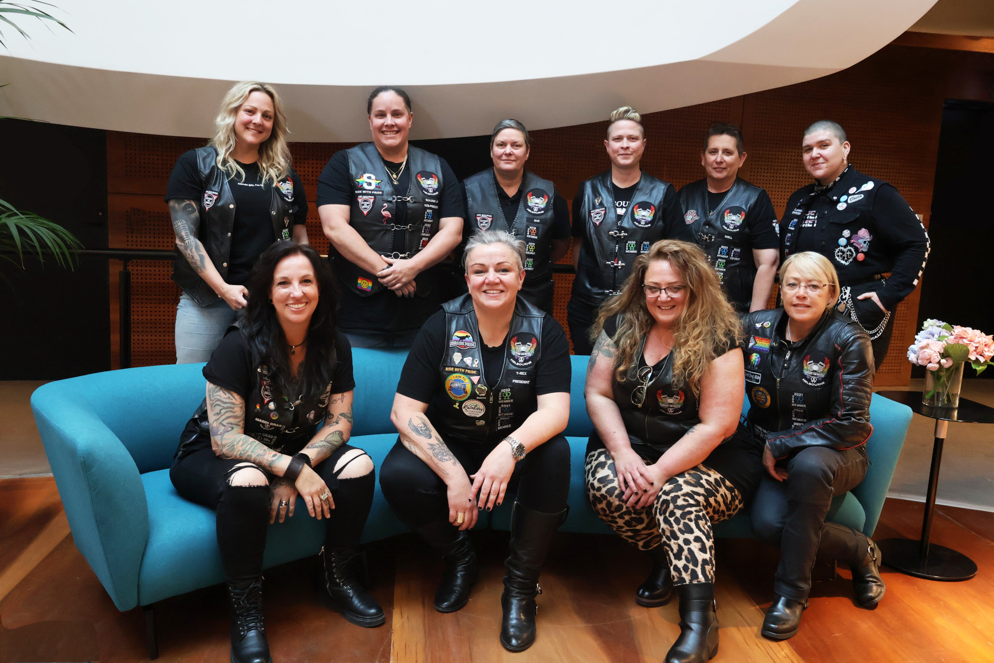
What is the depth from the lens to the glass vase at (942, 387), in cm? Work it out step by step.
Edges: (956, 363), (956, 407)
Real size across the view ≈ 16.9 cm
Size in the image = 407 - 363 = 44 px
Focal length ≈ 660 px
Distance from the camera = focal length × real size / size in the image = 660 × 16.9 / 44 = 253.5 cm
